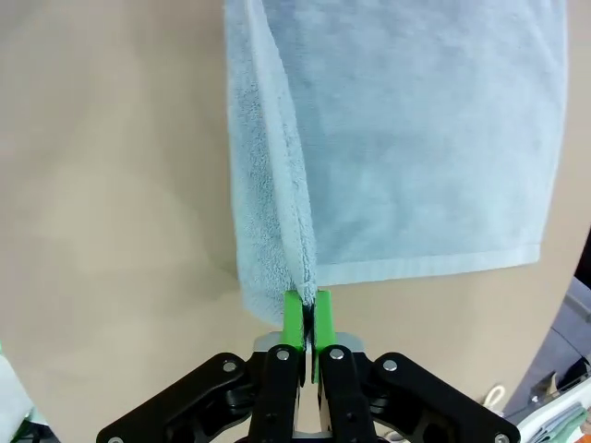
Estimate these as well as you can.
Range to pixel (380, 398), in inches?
~3.7 inches.

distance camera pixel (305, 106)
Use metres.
~0.177 metres.

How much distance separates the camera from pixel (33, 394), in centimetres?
~22.7 centimetres.

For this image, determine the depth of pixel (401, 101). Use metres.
~0.184 metres.

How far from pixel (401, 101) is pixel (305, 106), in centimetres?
~5.9 centimetres.

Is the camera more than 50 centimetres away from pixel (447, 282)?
No.

